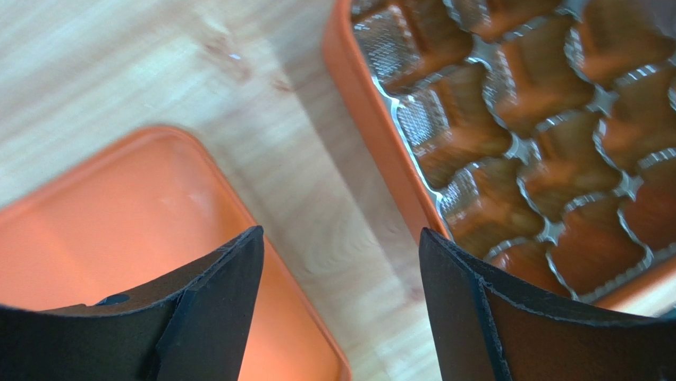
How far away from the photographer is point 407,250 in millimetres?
202

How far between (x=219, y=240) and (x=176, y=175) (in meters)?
0.04

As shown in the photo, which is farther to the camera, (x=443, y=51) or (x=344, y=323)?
(x=344, y=323)

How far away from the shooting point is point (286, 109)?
7.00 inches

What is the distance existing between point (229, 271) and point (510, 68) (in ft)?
0.53

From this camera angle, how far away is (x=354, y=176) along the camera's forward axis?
189mm

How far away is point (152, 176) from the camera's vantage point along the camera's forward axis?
17.4 centimetres

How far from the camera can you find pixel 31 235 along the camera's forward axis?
0.17m

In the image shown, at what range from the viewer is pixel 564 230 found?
17.4 cm

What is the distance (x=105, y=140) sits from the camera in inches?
6.64

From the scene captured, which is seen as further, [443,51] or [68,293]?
[68,293]

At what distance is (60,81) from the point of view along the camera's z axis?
161 mm

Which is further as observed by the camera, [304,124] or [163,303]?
[304,124]

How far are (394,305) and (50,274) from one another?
0.19 meters

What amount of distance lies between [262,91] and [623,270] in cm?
20.1

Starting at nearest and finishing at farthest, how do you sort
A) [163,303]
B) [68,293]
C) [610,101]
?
[163,303], [610,101], [68,293]

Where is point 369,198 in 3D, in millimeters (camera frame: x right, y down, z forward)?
(17, 5, 193)

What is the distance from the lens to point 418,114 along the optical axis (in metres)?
0.17

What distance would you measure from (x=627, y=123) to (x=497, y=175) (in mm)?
74

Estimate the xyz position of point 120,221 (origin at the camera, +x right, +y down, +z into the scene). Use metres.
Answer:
(-0.110, 0.016, 0.175)

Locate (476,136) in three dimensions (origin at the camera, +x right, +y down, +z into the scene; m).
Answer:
(0.067, -0.026, 0.164)

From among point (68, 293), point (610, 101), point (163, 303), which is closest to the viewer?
point (163, 303)

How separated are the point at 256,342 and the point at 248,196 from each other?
0.09m
